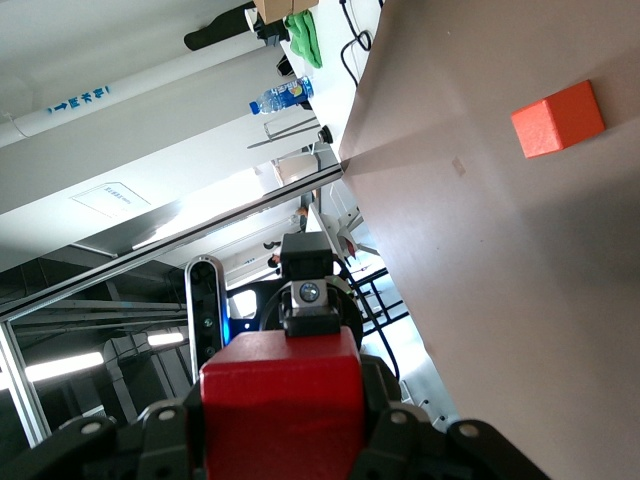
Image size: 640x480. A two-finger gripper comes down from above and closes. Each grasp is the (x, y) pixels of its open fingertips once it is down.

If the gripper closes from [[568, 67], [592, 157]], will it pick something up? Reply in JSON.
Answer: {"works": true}

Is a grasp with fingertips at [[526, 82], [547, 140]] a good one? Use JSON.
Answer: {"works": false, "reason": "finger_hits_object"}

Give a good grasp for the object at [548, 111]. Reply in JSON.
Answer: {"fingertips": [[549, 83], [572, 154]]}

